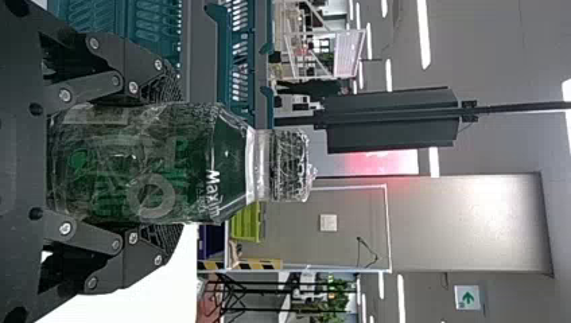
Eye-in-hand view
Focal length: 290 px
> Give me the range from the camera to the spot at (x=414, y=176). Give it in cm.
The spot at (x=414, y=176) sits about 220.7cm away.
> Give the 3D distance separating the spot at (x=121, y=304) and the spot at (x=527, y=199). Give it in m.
~2.544m
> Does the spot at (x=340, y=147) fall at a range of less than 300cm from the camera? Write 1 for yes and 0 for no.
1
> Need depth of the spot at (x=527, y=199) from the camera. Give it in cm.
208.1cm or so.
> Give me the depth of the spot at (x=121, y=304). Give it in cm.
Roughly 50.9cm from the viewpoint.
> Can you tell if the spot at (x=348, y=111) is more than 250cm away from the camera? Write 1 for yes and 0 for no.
0
